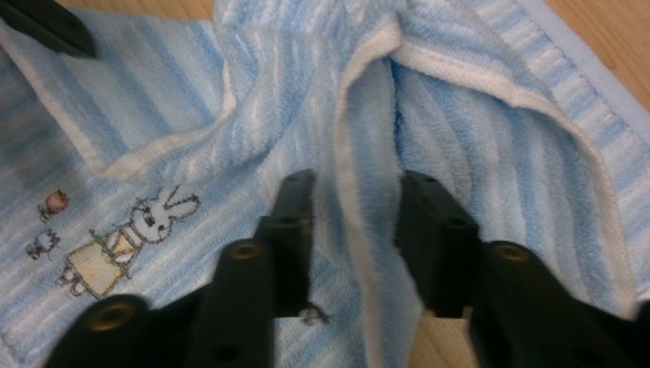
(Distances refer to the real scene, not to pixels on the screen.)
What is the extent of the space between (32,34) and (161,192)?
7.0 cm

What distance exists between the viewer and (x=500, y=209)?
0.14 m

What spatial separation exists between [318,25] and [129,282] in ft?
0.45

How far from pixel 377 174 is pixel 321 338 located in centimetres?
7.4

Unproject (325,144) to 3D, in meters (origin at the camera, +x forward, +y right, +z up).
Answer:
(0.118, 0.000, 0.014)

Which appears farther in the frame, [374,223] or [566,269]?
[566,269]

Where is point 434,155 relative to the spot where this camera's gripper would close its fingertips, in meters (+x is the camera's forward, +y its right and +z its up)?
(0.015, 0.033, 0.017)

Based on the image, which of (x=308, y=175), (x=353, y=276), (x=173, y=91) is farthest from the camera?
(x=173, y=91)

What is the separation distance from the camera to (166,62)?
15.6cm

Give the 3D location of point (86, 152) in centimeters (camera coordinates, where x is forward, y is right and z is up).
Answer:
(14.0, -10.1, 1.3)

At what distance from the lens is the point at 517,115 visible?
0.442 ft

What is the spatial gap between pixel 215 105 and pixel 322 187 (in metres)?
0.07

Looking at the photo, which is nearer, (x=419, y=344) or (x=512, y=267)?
(x=512, y=267)

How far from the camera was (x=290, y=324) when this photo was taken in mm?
137

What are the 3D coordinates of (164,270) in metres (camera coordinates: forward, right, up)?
(0.140, -0.067, -0.037)

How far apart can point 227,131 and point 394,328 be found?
0.10 metres

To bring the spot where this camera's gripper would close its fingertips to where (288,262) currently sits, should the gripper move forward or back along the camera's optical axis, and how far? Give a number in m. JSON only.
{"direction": "back", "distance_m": 0.035}

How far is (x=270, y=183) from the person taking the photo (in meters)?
0.13

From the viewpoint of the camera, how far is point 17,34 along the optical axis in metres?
0.14

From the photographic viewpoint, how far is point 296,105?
13.6 centimetres

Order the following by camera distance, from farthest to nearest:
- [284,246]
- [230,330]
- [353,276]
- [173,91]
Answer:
[173,91] > [353,276] > [284,246] > [230,330]

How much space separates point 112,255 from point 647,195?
244 millimetres

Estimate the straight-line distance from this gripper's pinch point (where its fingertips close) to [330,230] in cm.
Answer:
1.4

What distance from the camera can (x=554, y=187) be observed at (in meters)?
0.14

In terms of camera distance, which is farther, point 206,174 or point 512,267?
point 206,174

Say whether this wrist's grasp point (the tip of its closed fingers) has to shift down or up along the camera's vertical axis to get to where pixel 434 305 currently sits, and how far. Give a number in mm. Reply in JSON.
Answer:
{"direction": "down", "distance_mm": 23}

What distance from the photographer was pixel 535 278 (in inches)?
2.55
